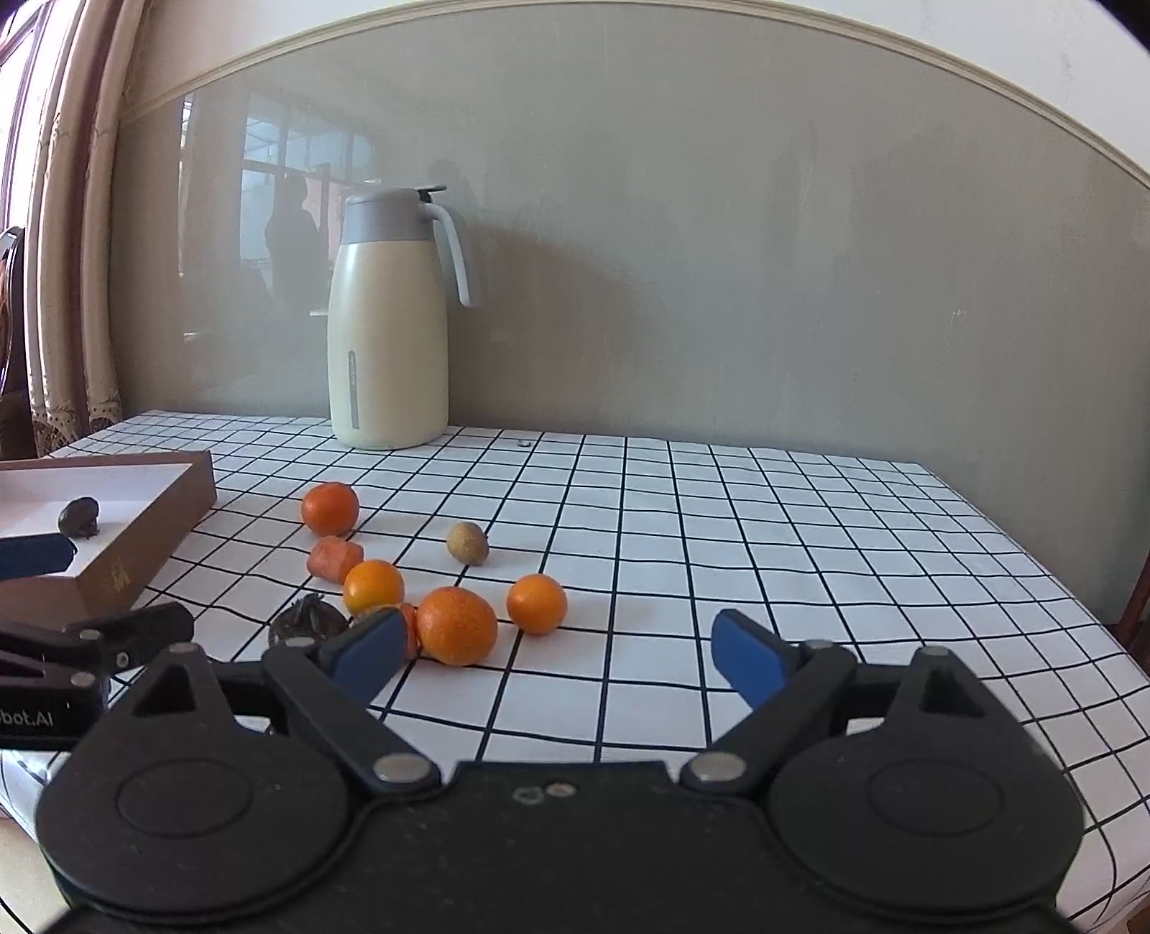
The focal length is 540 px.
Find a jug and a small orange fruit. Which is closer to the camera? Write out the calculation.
Jug: at (389, 303), depth ≈ 49.4 cm
Small orange fruit: at (537, 601), depth ≈ 27.2 cm
Depths: 27.2 < 49.4
Closer to the camera: small orange fruit
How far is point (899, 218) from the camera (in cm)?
49.5
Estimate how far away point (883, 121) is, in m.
0.452
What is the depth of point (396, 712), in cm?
21.9
